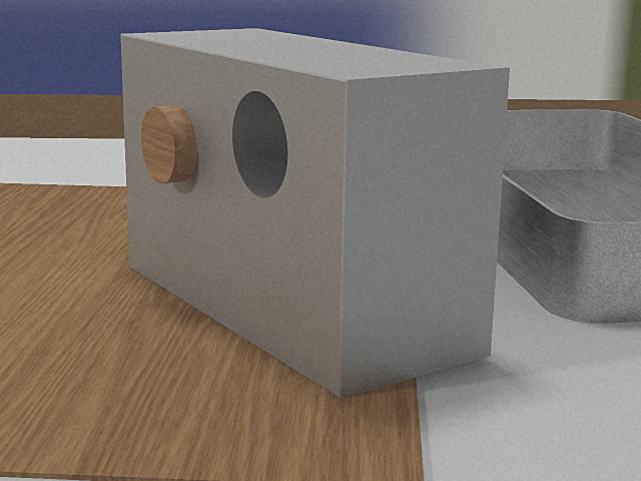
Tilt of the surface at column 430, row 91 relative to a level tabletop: 90°
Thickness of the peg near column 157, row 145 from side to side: 1 inch
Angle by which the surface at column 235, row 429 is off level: 0°
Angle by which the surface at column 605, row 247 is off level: 90°
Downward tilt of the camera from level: 16°
